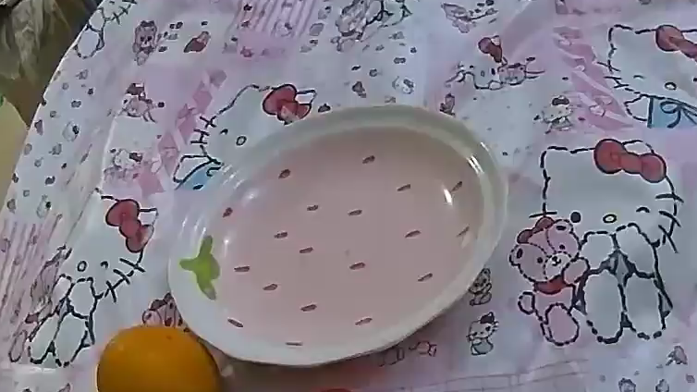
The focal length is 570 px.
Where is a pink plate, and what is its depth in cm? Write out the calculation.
Position in the image: (323, 247)
Opposite edges: (189, 324), (486, 148)
Apparent span = sqrt((486 - 189)^2 + (324 - 148)^2) = 345 px
Actual span ≈ 19.3 cm
Distance from the camera = focal length * actual span / apparent span = 570 * 19.3 / 345 = 31.9 cm
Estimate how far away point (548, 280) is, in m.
0.272
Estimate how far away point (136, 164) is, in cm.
39.3
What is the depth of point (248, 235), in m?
0.349
